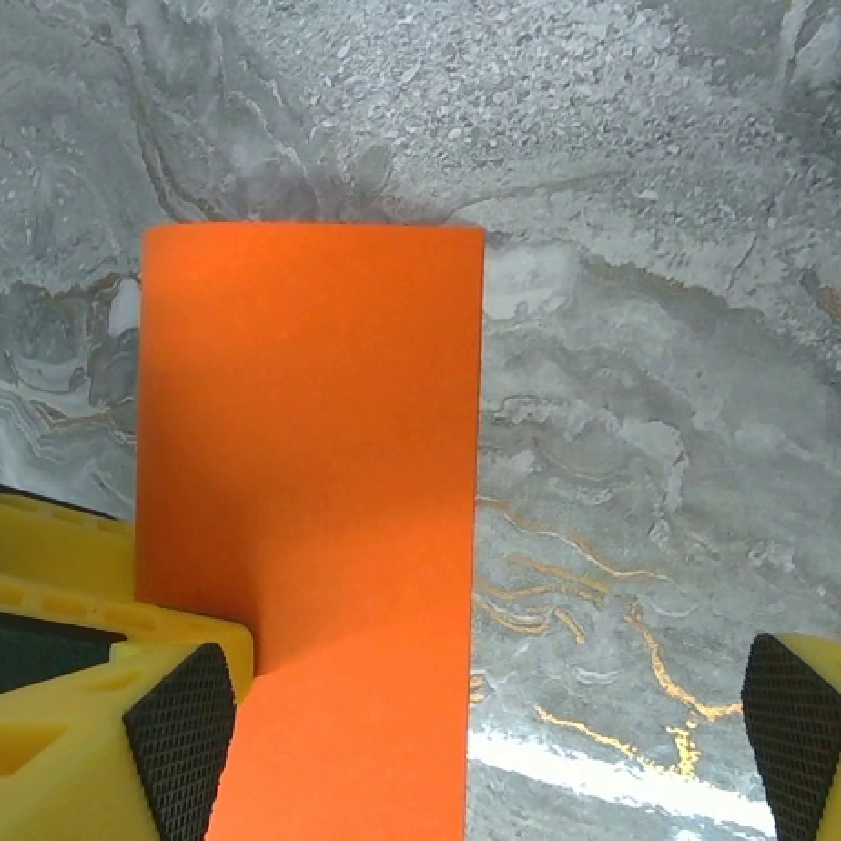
Which way should I jog the tool to line it up with the thin orange paper sheet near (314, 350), left or right?
=> The side of the gripper that the thin orange paper sheet is on is the left.
how far do I still have to push forward to be even with the thin orange paper sheet
(Unit: m)
=> In the gripper's forward direction, the gap from the tips to the thin orange paper sheet measures 0.078 metres.
